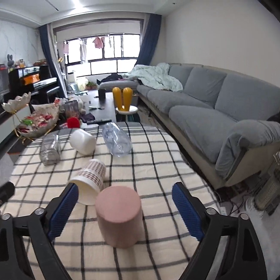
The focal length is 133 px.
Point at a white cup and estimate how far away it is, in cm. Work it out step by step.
Pixel: (83, 142)
Endpoints: (77, 151), (88, 133)
Apparent span = sqrt((88 - 77)**2 + (151 - 133)**2) = 21 px
Physical span ~ 6.5 cm
Depth = focal length * physical span / apparent span = 133 * 6.5 / 21 = 41.2 cm
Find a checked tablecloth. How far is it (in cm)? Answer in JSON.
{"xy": [162, 168], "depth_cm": 35.3}
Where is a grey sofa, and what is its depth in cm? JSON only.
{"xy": [220, 112], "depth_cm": 106.1}
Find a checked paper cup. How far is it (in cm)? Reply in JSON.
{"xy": [89, 183], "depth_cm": 23.2}
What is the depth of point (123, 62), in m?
4.034
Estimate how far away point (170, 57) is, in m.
2.502
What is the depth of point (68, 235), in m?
0.199
